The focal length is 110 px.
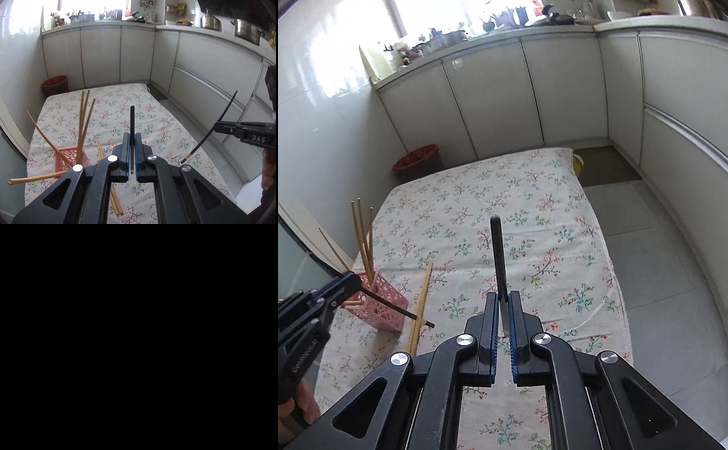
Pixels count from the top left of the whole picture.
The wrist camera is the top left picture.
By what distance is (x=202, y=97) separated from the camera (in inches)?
29.60

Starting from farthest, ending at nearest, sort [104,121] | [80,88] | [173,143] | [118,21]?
[80,88], [118,21], [104,121], [173,143]

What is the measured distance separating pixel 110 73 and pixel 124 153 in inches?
45.84

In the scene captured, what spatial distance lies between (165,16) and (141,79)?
1008 mm

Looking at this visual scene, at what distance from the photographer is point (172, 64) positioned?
96.0 centimetres

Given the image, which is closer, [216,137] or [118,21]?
[216,137]

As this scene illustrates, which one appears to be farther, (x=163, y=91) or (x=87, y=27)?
(x=163, y=91)

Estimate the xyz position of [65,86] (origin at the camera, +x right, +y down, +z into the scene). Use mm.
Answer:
(-602, -207, 773)

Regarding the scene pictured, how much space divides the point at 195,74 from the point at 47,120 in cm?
98.1

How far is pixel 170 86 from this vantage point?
3.551 ft

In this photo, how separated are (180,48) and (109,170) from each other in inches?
40.06

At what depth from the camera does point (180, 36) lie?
2.464 ft

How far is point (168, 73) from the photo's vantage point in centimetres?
104.8

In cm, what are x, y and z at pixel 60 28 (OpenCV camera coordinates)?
(-67.7, -73.7, 60.8)

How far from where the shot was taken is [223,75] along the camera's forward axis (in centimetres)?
53.7

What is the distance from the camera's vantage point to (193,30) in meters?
0.596

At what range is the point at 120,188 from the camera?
234mm
